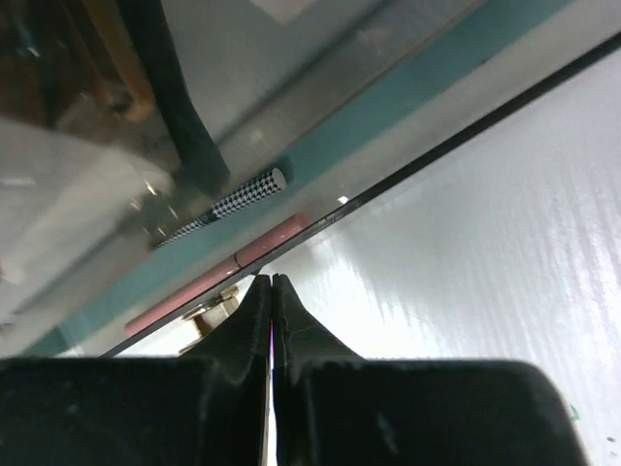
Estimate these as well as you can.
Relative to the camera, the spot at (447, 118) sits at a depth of 15.7 cm.
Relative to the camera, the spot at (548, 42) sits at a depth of 14.2 cm.
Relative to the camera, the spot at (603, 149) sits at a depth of 14.2 cm.
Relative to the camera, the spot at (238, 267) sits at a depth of 20.2 cm.
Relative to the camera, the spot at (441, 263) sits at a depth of 16.8 cm.
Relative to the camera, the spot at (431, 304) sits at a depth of 17.2 cm.
